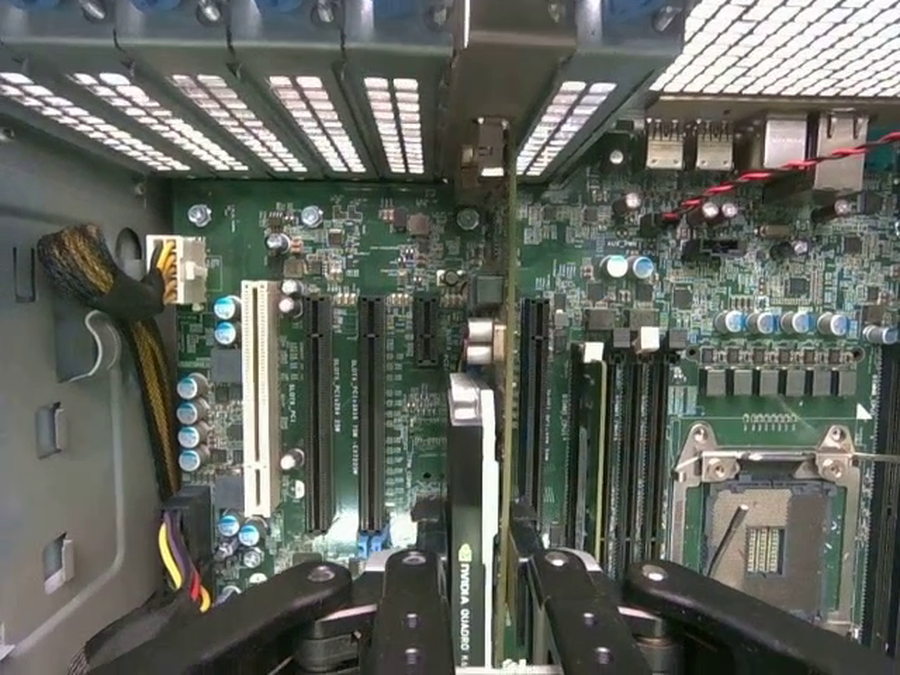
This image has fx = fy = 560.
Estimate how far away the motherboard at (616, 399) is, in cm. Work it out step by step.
Actual size ≈ 27.2 cm
Opposite edges: (179, 393), (878, 403)
Size in pixels = √((878 − 179)² + (403 − 393)²) = 699 px
Depth = focal length × actual size ÷ size in pixels = 560 × 27.2 ÷ 699 = 21.8 cm
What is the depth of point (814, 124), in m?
0.183
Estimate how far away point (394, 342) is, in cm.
21.2
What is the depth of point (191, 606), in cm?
16.4
